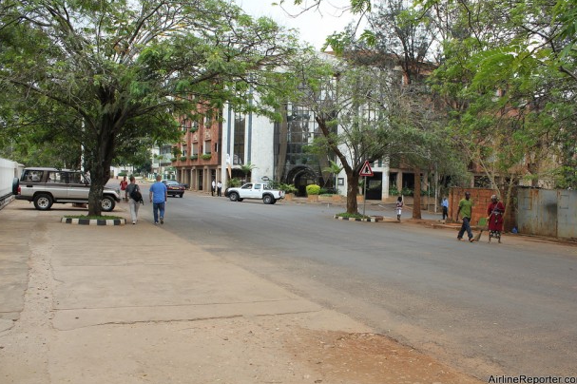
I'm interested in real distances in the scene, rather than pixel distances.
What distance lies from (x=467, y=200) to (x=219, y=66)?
30.4 feet

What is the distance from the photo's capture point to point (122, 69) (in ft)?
49.0

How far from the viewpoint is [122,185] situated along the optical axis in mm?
33767

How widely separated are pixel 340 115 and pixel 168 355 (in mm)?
21151

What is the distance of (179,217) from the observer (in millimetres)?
21833

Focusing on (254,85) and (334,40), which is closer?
(334,40)

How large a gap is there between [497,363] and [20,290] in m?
6.10

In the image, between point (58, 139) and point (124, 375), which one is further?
point (58, 139)

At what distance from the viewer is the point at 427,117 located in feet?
79.6

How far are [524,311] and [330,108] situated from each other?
18.4m

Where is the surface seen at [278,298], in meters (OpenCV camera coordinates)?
(-0.15, 1.50, 7.12)

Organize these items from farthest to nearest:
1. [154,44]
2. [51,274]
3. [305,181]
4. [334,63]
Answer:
[305,181] → [334,63] → [154,44] → [51,274]

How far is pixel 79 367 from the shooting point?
432cm

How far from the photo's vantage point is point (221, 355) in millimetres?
4758

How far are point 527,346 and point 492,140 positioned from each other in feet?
61.1

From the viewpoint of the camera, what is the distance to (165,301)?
6.75m

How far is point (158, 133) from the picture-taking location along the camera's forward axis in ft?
69.2

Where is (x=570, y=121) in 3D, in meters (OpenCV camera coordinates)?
(9.09, -2.28, 16.22)

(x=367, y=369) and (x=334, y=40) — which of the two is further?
(x=334, y=40)

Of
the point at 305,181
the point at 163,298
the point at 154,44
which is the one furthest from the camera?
the point at 305,181

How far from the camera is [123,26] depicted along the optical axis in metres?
16.7

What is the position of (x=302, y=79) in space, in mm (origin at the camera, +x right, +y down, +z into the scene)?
(520, -4094, 18448)

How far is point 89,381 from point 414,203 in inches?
1036
